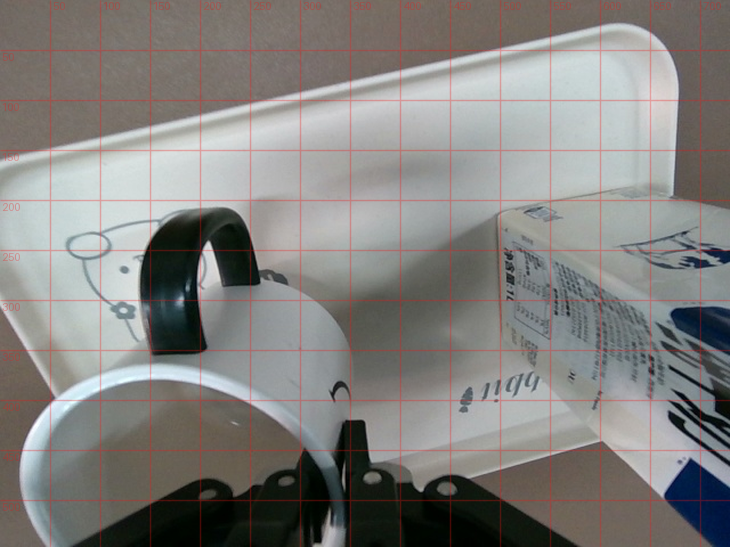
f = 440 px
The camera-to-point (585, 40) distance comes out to 0.188 meters.
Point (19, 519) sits 0.241 meters from the camera.
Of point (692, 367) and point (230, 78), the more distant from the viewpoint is point (230, 78).
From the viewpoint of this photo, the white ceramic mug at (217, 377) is 0.118 meters away.
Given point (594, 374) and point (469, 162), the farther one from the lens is point (469, 162).
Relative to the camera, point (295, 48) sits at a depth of 0.179 meters.
